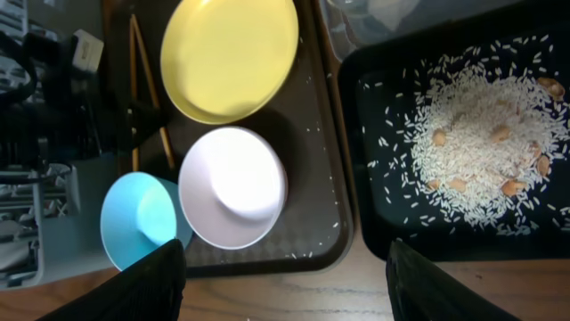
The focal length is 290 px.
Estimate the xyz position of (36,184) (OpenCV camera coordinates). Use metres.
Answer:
(-0.279, 0.028, 0.325)

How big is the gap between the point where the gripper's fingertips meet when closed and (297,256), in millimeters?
218

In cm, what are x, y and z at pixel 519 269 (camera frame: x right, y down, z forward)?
(19.2, 8.9, 23.2)

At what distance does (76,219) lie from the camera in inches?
13.80

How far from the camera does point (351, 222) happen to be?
0.280 metres

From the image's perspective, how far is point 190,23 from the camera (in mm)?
365

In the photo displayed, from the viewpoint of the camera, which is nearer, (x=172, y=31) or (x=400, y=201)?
(x=400, y=201)

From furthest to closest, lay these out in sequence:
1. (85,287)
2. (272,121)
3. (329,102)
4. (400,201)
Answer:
(85,287), (272,121), (329,102), (400,201)

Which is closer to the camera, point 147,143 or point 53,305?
point 147,143

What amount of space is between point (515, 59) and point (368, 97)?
0.122 m

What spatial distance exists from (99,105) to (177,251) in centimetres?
25.8

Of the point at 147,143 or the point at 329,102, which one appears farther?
the point at 147,143

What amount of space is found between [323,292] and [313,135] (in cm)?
16.0

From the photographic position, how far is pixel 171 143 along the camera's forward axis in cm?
37.6

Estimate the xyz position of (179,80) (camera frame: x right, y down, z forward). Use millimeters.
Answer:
(-131, -100, 368)

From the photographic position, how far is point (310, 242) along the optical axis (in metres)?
0.298

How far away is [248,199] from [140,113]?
156 mm

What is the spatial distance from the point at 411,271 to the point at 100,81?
1.617 feet

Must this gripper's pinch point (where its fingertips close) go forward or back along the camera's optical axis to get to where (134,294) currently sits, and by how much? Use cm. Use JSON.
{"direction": "back", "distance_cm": 2.3}

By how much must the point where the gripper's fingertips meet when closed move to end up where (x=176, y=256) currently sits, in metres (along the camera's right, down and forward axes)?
(-0.036, -0.002, 0.003)

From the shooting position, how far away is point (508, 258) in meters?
0.214

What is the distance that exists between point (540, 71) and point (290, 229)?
259 mm

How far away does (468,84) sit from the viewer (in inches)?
9.89

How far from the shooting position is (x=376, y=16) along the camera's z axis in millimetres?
280

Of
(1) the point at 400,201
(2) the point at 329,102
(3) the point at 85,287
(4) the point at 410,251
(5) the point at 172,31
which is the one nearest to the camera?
(4) the point at 410,251

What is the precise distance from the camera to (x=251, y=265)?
0.321 meters

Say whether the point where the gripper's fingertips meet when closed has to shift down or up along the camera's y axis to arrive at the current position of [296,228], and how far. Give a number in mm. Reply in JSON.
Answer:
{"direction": "down", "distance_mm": 38}
